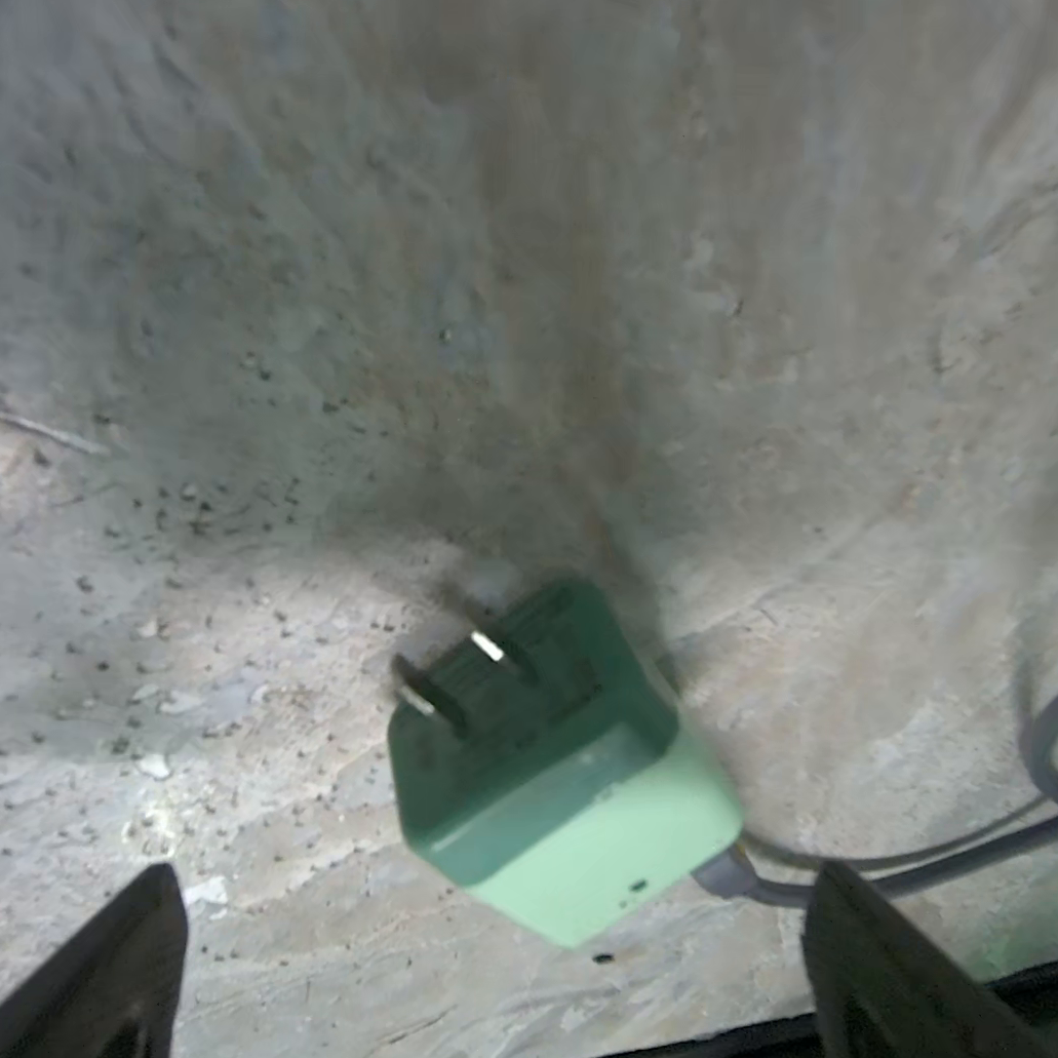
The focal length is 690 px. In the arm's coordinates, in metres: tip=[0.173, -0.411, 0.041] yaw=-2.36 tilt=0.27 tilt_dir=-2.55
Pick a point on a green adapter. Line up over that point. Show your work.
Green adapter: at (561, 763)
Going straight down, the gripper lands at: (489, 868)
Gap right in the image ≈ 0.010 m
Gap up in the image ≈ 0.016 m
Image right, in the arm's axes = (cos(yaw), sin(yaw)) = (cos(-2.36), sin(-2.36)) = (-0.710, -0.704)
Image up, in the arm's axes = (-sin(yaw), cos(yaw)) = (0.704, -0.710)
Move = gap right * image right + gap up * image up = 0.010 * (-0.710, -0.704) + 0.016 * (0.704, -0.710) = (0.004, -0.018) m
Goal = tip + move = (0.173, -0.411) + (0.004, -0.018) = (0.177, -0.429) m
Length of the move = sqrt(0.004^2 + (-0.018)^2) = 0.018 m
Lined up already (within 0.02 m)? 0.018 < 0.02, so yes
